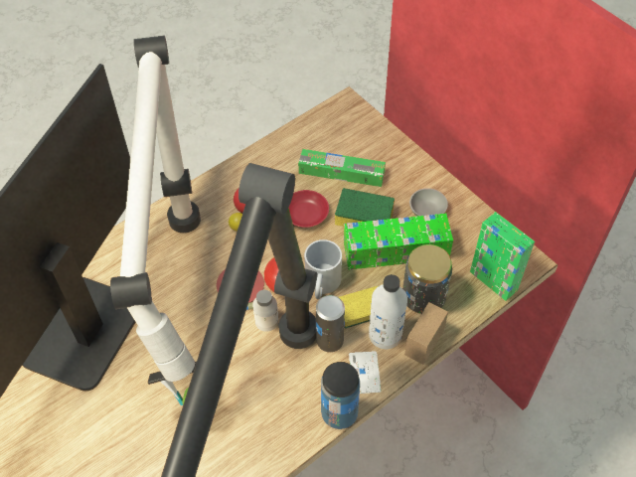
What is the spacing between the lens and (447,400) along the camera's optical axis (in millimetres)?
2582

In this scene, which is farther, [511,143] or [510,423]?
[510,423]

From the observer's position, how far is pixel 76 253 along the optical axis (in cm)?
154.2

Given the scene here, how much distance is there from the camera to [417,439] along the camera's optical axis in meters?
2.512

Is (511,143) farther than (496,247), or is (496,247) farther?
(511,143)

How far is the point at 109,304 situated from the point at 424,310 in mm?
626

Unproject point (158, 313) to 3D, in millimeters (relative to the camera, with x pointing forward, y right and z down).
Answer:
(1392, -261, 123)

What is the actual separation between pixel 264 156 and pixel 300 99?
1.417 meters

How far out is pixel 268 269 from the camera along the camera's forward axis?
5.519 ft

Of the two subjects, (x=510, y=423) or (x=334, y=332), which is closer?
(x=334, y=332)

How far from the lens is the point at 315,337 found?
1654 millimetres

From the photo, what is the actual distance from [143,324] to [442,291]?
22.99 inches

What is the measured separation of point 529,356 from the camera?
235.2 centimetres

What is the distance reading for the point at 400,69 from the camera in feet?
6.876

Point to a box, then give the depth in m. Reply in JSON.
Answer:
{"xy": [342, 167], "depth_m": 1.868}

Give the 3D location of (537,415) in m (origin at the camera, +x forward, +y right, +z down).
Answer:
(2.552, 0.657, 0.532)

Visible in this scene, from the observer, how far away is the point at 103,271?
1.760 meters

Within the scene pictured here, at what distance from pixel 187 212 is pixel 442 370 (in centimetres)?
117.9
